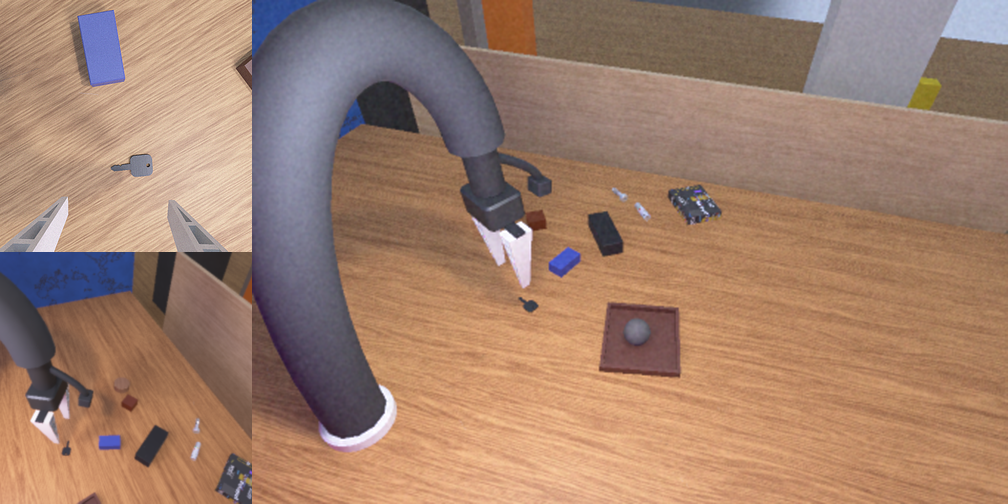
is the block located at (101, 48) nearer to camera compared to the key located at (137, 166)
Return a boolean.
True
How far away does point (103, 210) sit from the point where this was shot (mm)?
203 mm
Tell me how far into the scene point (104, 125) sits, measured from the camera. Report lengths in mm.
195 mm
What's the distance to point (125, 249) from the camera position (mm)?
209 mm
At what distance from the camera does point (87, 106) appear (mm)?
192 mm
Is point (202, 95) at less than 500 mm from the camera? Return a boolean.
True
